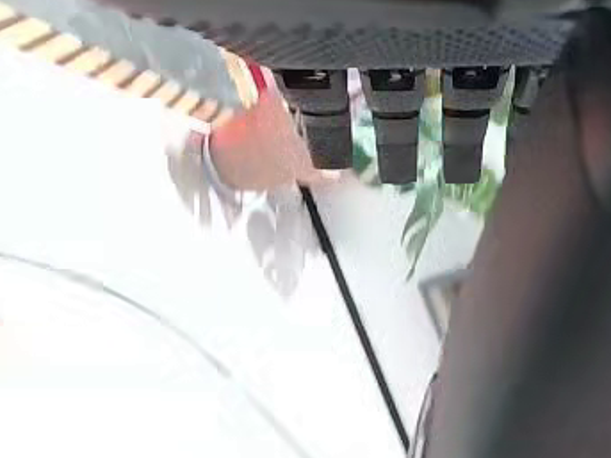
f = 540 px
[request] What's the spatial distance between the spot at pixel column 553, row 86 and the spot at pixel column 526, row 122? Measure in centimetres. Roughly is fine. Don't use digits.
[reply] one centimetre
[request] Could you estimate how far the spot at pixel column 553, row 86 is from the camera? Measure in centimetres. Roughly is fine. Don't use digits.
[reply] six centimetres
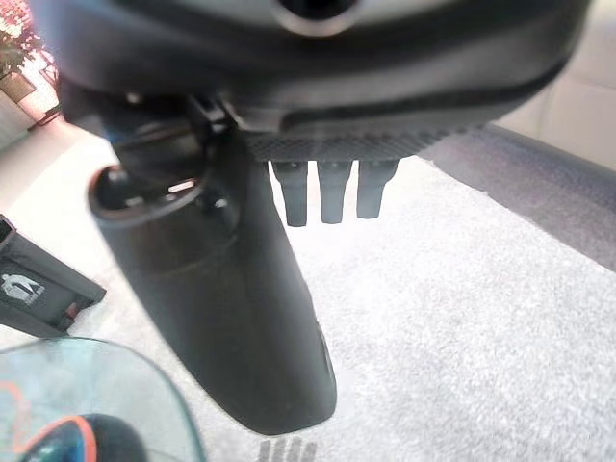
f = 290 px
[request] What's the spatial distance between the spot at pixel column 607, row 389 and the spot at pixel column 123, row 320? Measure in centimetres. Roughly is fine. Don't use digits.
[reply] one hundred six centimetres
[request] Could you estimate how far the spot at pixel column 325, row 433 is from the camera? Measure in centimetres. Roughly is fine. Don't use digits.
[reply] forty-eight centimetres
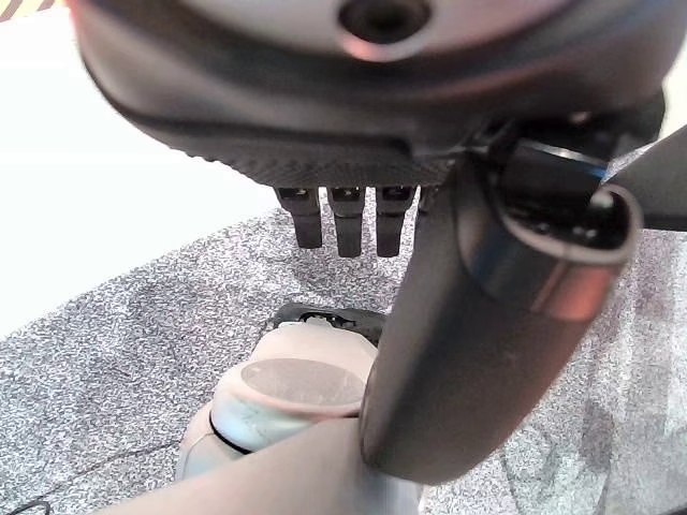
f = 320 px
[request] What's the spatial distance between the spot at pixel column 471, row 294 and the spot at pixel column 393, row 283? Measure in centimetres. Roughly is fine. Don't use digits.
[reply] forty-three centimetres
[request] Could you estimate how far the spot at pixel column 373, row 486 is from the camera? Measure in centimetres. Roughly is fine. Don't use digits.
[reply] eleven centimetres
